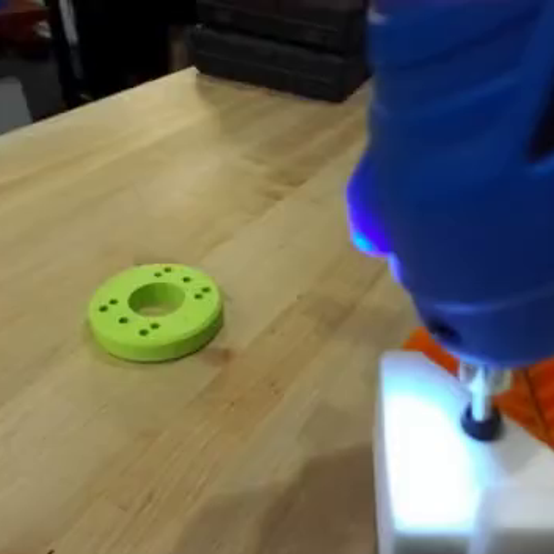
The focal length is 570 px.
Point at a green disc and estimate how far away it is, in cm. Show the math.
Pixel: (156, 308)
Edge pixels: (88, 313), (222, 313)
Apparent size = 222 − 88 = 134 px
Actual size ≈ 8.8 cm
Distance = focal length × actual size ÷ apparent size = 570 × 8.8 ÷ 134 = 37.4 cm
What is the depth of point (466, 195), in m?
0.099
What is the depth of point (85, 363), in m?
0.376
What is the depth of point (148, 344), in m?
0.368
